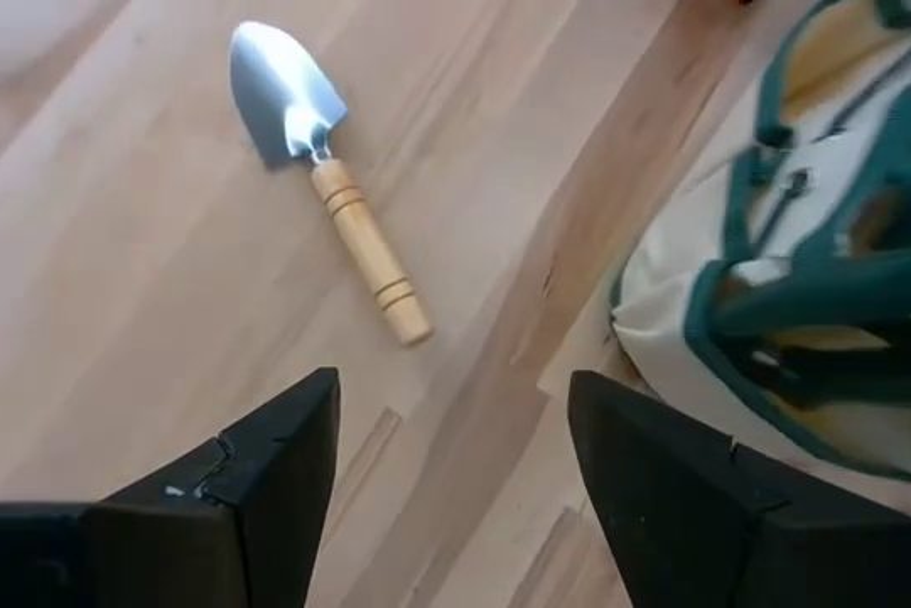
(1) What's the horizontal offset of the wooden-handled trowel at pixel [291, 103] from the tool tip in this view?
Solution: Left by 65 mm
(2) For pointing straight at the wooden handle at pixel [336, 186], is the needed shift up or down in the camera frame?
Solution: Up
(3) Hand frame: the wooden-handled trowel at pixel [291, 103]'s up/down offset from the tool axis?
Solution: Up by 58 mm
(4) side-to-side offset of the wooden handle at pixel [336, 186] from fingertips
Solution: Left by 42 mm
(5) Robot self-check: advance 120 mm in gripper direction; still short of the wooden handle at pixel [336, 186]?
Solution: Yes
